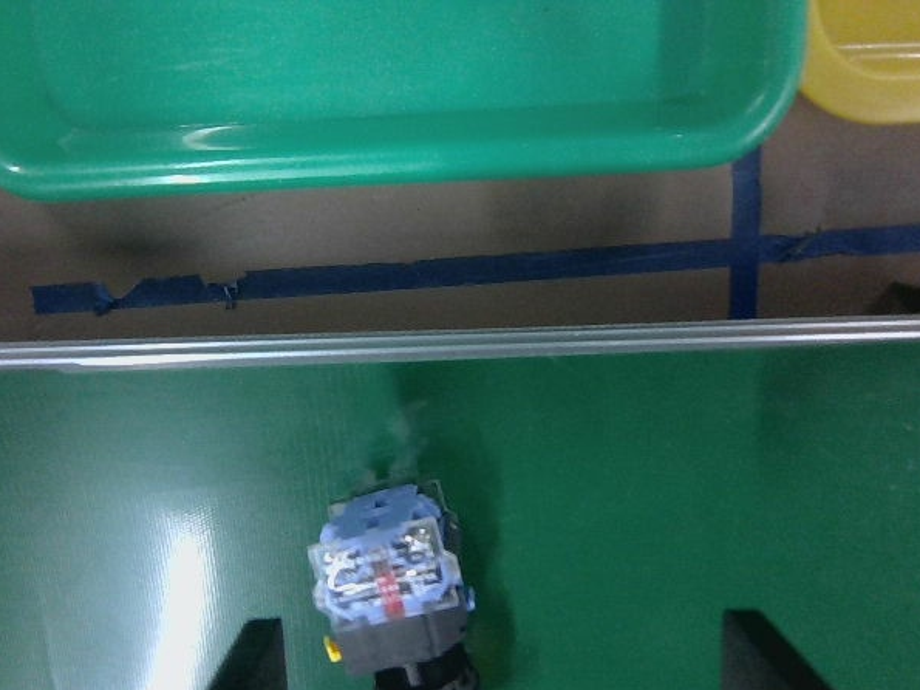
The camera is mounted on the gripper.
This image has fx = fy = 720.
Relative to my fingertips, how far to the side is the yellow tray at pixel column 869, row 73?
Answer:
11.1 centimetres to the right to line up with the yellow tray.
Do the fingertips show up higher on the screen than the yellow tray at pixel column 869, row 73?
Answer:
No.
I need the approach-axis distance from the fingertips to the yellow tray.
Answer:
Around 6.3 centimetres to go.
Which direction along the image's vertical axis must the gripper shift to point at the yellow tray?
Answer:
In the picture, up.
